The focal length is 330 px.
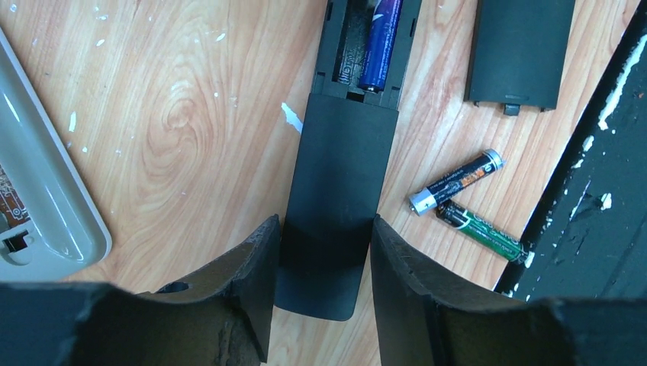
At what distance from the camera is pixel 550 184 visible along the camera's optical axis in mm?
149

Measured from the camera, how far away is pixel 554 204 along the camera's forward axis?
15.0 centimetres

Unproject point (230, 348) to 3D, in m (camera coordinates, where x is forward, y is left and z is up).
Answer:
(0.074, 0.023, -0.037)

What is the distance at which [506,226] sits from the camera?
0.151m

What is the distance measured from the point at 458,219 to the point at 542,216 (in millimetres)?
44

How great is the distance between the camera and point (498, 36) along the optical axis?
0.135 metres

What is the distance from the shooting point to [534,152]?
5.77 inches

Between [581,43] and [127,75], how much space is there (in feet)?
0.655

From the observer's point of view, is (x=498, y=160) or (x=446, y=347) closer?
(x=446, y=347)

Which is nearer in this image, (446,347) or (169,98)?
(446,347)

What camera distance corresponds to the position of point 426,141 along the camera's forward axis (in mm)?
147

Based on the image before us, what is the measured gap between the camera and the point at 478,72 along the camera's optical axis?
138 mm

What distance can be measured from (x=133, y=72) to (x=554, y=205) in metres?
0.200

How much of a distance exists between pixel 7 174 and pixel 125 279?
2.54 inches

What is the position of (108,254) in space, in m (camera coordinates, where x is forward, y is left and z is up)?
(0.156, 0.106, -0.033)

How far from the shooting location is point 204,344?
0.196ft

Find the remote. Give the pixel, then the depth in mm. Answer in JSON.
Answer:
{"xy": [340, 152], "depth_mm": 136}
